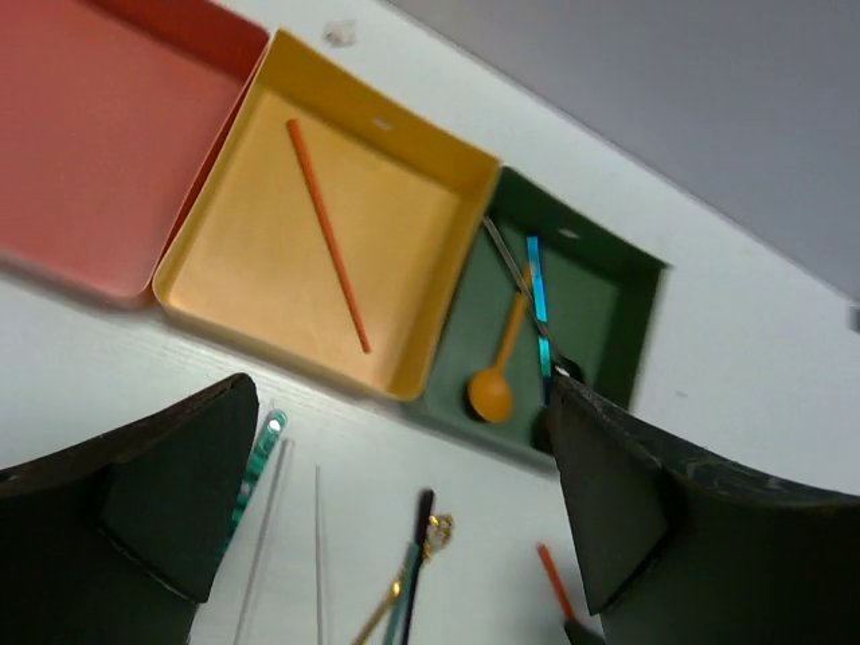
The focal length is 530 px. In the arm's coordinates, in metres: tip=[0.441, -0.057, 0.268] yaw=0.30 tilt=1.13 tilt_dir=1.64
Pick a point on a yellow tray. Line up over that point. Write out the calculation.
Yellow tray: pixel (254, 268)
Spot straight below the gripper: (260, 412)
Gap right in the picture ≈ -0.011 m
Gap up in the picture ≈ 0.104 m
Picture right, in the arm's axes = (cos(yaw), sin(yaw)) = (cos(0.30), sin(0.30)) = (0.955, 0.296)
Picture up, in the arm's axes = (-sin(yaw), cos(yaw)) = (-0.296, 0.955)
Move = gap right × picture right + gap up × picture up = -0.011 × (0.955, 0.296) + 0.104 × (-0.296, 0.955) = (-0.041, 0.096) m
Goal = tip + move = (0.441, -0.057) + (-0.041, 0.096) = (0.400, 0.039) m
Distance to move = √((-0.041)² + 0.096²) = 0.104 m
Already lined up (within 0.02 m)? 0.104 ≥ 0.02, so no
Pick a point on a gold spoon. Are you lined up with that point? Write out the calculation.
Gold spoon: pixel (495, 384)
Spot straight below the gripper: (260, 412)
Gap right in the picture ≈ 0.187 m
Gap up in the picture ≈ 0.025 m
Picture right, in the arm's axes = (cos(yaw), sin(yaw)) = (cos(0.30), sin(0.30)) = (0.955, 0.296)
Picture up, in the arm's axes = (-sin(yaw), cos(yaw)) = (-0.296, 0.955)
Move = gap right × picture right + gap up × picture up = 0.187 × (0.955, 0.296) + 0.025 × (-0.296, 0.955) = (0.171, 0.079) m
Goal = tip + move = (0.441, -0.057) + (0.171, 0.079) = (0.612, 0.022) m
Distance to move = √(0.171² + 0.079²) = 0.188 m
Lined up (within 0.02 m)? 0.188 ≥ 0.02, so no
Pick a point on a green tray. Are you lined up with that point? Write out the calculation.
Green tray: pixel (591, 301)
Spot straight below the gripper: (260, 412)
Gap right in the picture ≈ 0.301 m
Gap up in the picture ≈ 0.109 m
Picture right, in the arm's axes = (cos(yaw), sin(yaw)) = (cos(0.30), sin(0.30)) = (0.955, 0.296)
Picture up, in the arm's axes = (-sin(yaw), cos(yaw)) = (-0.296, 0.955)
Move = gap right × picture right + gap up × picture up = 0.301 × (0.955, 0.296) + 0.109 × (-0.296, 0.955) = (0.255, 0.193) m
Goal = tip + move = (0.441, -0.057) + (0.255, 0.193) = (0.696, 0.136) m
Distance to move = √(0.255² + 0.193²) = 0.320 m
Lined up (within 0.02 m)? 0.320 ≥ 0.02, so no
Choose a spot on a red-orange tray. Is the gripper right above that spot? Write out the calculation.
Red-orange tray: pixel (94, 133)
Spot straight below the gripper: (260, 412)
Gap right in the picture ≈ -0.122 m
Gap up in the picture ≈ 0.185 m
Picture right, in the arm's axes = (cos(yaw), sin(yaw)) = (cos(0.30), sin(0.30)) = (0.955, 0.296)
Picture up, in the arm's axes = (-sin(yaw), cos(yaw)) = (-0.296, 0.955)
Move = gap right × picture right + gap up × picture up = -0.122 × (0.955, 0.296) + 0.185 × (-0.296, 0.955) = (-0.171, 0.141) m
Goal = tip + move = (0.441, -0.057) + (-0.171, 0.141) = (0.270, 0.084) m
Distance to move = √((-0.171)² + 0.141²) = 0.222 m
Lined up (within 0.02 m)? 0.222 ≥ 0.02, so no
